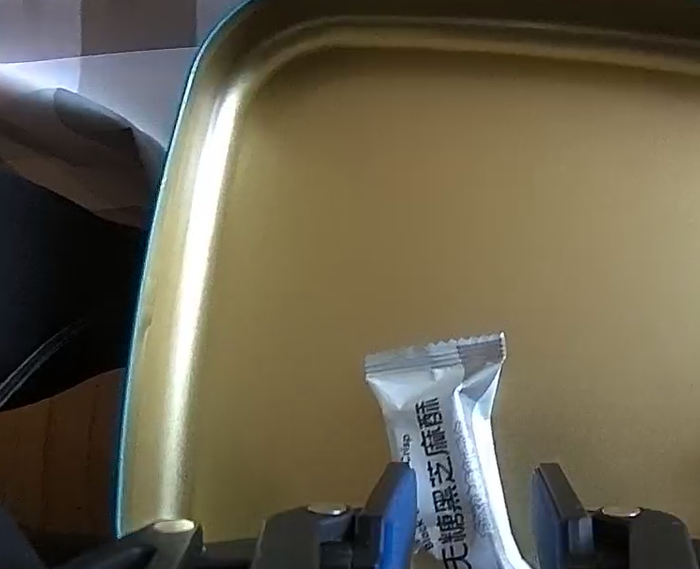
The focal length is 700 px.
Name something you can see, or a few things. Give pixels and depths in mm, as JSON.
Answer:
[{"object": "gold tin tray", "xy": [647, 180], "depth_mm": 211}, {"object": "white sesame-crisp packet", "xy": [450, 469], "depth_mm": 181}]

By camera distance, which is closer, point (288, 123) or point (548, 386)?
point (548, 386)

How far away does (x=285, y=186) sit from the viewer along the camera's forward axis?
234 mm

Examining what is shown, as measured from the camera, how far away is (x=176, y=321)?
0.22 m

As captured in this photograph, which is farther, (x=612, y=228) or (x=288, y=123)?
(x=288, y=123)

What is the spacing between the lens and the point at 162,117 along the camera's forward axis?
28.7 cm

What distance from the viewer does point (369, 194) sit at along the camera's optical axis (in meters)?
0.23

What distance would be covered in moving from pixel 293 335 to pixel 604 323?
0.10 metres

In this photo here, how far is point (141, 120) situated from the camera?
28.9 cm

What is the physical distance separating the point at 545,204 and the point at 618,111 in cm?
4.2

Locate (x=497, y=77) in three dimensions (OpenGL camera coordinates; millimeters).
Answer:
(48, 71, -228)

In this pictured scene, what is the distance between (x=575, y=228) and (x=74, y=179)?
0.667 feet

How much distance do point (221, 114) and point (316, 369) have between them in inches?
3.61

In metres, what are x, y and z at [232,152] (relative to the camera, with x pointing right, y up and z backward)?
(-0.041, 0.045, -0.236)

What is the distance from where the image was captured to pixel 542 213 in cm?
21.6

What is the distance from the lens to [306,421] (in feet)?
0.70

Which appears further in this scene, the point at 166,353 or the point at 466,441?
the point at 166,353

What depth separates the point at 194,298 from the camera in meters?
0.22
